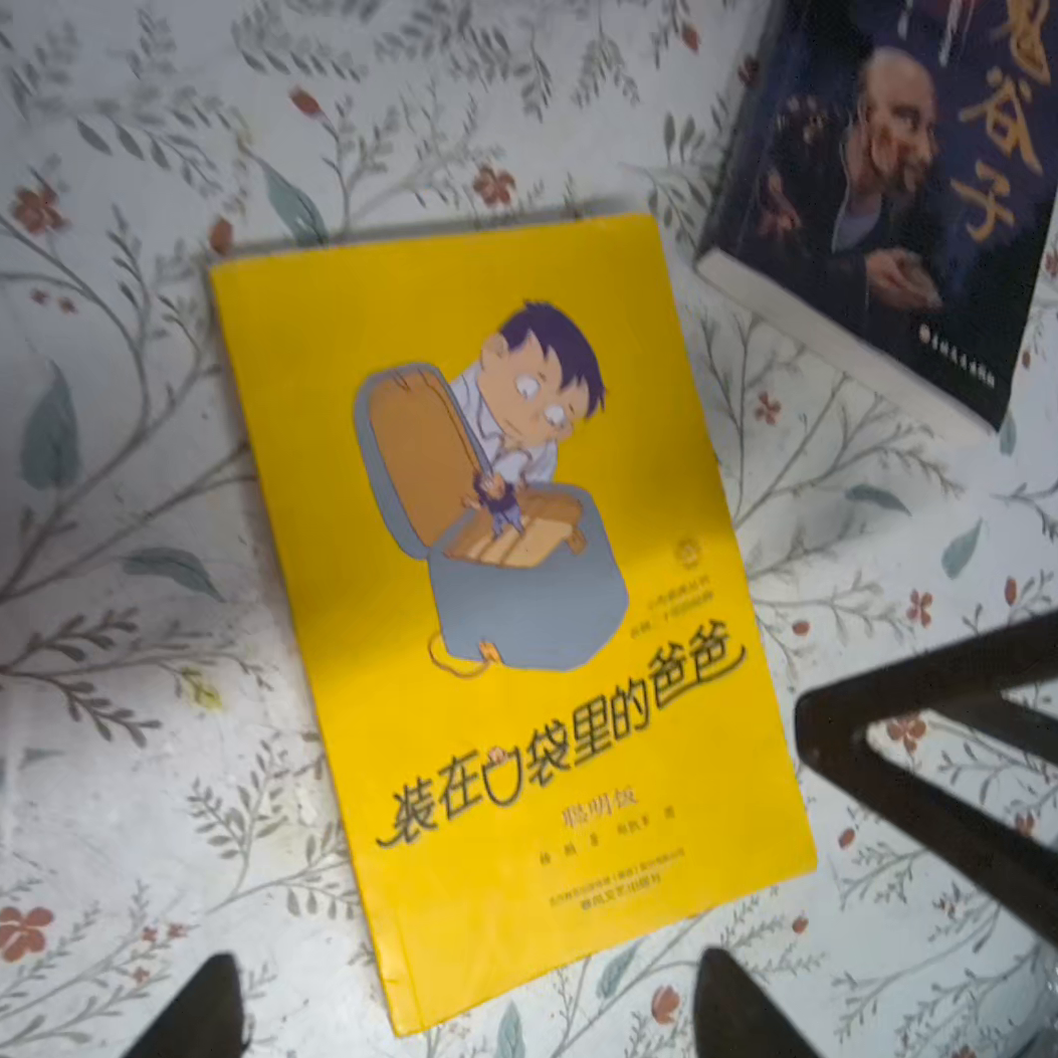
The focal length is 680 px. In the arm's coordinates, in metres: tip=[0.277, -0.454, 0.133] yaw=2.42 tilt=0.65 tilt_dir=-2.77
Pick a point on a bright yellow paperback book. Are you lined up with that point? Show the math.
Bright yellow paperback book: at (512, 567)
Spot straight below the gripper: (345, 828)
Error right in the image: about 0.050 m
Error up in the image: about 0.072 m
Image right, in the arm's axes = (cos(yaw), sin(yaw)) = (cos(2.42), sin(2.42)) = (-0.751, 0.661)
Image up, in the arm's axes = (-sin(yaw), cos(yaw)) = (-0.661, -0.751)
Move = error right * image right + error up * image up = 0.050 * (-0.751, 0.661) + 0.072 * (-0.661, -0.751) = (-0.085, -0.021) m
Goal = tip + move = (0.277, -0.454) + (-0.085, -0.021) = (0.192, -0.475) m
Length of the move = sqrt((-0.085)^2 + (-0.021)^2) = 0.088 m
Lined up (within 0.02 m)? 0.088 >= 0.02, so no
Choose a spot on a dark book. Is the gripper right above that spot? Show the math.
Dark book: at (881, 215)
Spot straight below the gripper: (345, 828)
Error right in the image: about 0.202 m
Error up in the image: about 0.206 m
Image right, in the arm's axes = (cos(yaw), sin(yaw)) = (cos(2.42), sin(2.42)) = (-0.751, 0.661)
Image up, in the arm's axes = (-sin(yaw), cos(yaw)) = (-0.661, -0.751)
Move = error right * image right + error up * image up = 0.202 * (-0.751, 0.661) + 0.206 * (-0.661, -0.751) = (-0.288, -0.021) m
Goal = tip + move = (0.277, -0.454) + (-0.288, -0.021) = (-0.011, -0.475) m
Length of the move = sqrt((-0.288)^2 + (-0.021)^2) = 0.289 m
Lined up (within 0.02 m)? 0.289 >= 0.02, so no
